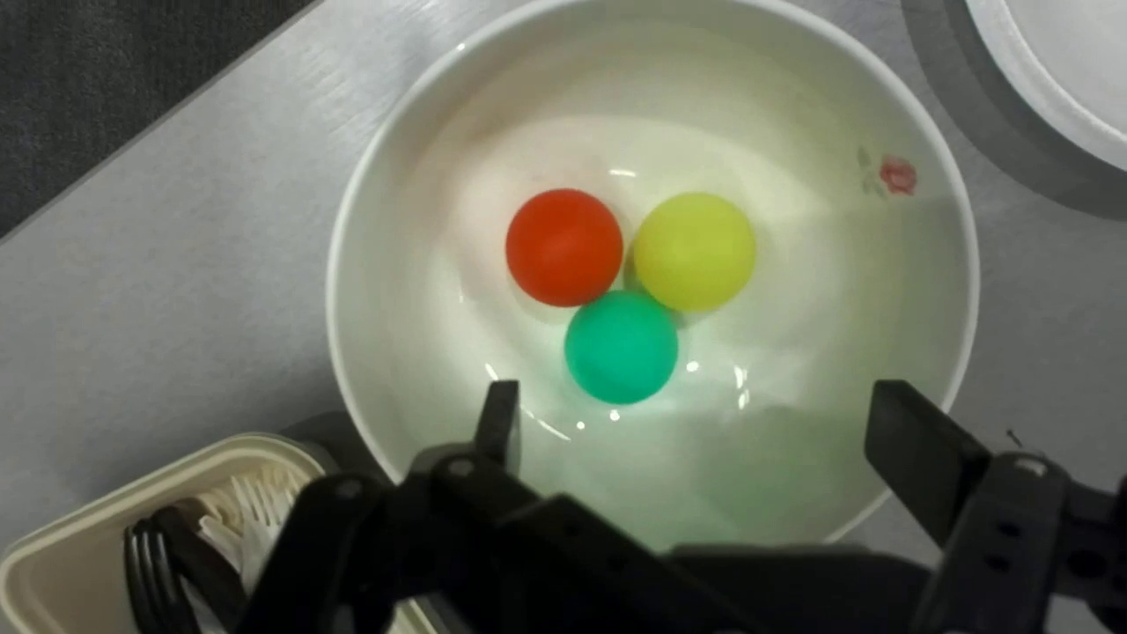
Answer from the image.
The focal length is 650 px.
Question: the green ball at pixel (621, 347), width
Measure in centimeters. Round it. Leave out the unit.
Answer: 4

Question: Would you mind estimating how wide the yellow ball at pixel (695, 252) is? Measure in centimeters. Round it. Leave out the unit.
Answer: 4

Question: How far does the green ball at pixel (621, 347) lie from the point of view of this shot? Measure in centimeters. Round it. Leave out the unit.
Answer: 22

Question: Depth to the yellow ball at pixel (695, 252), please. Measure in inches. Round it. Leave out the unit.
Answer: 8

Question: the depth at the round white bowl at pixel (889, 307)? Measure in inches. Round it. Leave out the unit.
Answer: 8

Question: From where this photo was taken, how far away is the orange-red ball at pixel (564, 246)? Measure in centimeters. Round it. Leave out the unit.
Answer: 21

